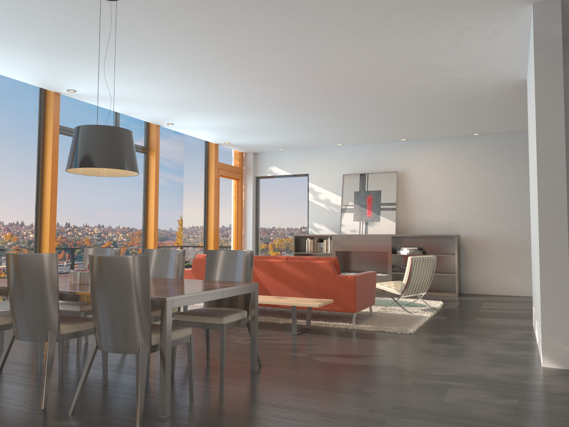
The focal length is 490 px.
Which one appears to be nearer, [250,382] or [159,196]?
[250,382]

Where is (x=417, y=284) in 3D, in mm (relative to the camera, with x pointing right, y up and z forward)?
(1929, -1089, 7141)

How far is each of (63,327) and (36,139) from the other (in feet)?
15.0

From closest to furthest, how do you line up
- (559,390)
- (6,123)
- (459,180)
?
(559,390) < (6,123) < (459,180)

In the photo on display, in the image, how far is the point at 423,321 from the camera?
6.27 m

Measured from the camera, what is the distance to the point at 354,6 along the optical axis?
4.42 m

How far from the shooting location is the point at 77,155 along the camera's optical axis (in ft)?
12.5

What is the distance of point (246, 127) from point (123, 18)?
465cm

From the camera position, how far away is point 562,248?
415 centimetres

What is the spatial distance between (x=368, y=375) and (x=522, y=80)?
15.2 ft

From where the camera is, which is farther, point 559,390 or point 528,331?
point 528,331

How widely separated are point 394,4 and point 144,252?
320cm

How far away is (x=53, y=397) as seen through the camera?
3.31 metres

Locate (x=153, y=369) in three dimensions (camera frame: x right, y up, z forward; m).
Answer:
(-1.07, -1.31, 4.02)

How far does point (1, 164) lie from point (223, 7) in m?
3.98

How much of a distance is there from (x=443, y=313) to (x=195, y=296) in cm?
491

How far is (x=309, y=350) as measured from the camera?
4722 mm

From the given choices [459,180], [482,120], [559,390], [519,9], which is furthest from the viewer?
[459,180]

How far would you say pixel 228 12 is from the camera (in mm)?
4542

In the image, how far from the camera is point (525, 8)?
4440mm

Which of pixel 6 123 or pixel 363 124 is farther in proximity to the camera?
pixel 363 124

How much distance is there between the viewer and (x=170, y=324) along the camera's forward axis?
118 inches

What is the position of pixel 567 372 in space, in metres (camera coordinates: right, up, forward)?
(2.29, -1.32, 3.99)
